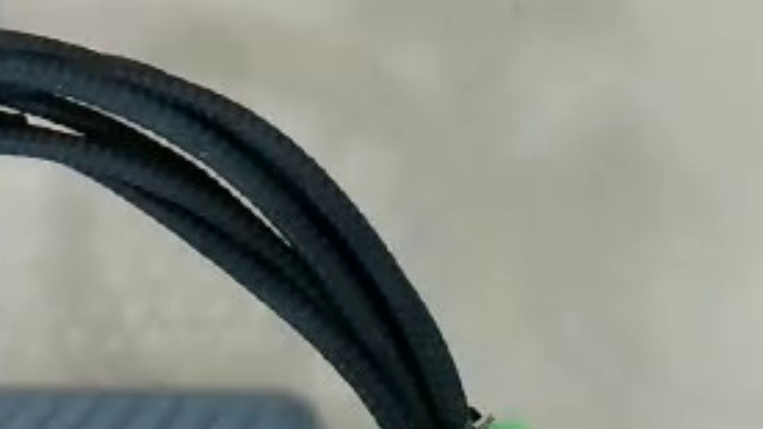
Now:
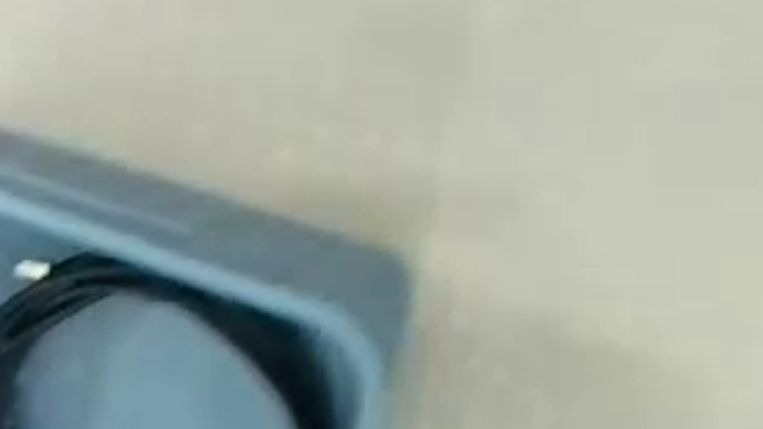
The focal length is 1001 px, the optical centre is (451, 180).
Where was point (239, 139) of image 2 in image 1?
[108, 336]
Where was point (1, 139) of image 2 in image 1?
out of view
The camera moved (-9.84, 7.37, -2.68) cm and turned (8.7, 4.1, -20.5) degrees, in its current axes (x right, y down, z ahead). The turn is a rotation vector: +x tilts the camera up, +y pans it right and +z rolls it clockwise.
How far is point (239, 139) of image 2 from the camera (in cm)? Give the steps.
Same point in image 1: (108, 336)
Lens distortion: too large to triangulate
Estimated depth: about 37.2 cm
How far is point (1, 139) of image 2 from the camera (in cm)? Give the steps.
Same point in image 1: out of view, so can't triangulate
Estimated depth: about 35.1 cm
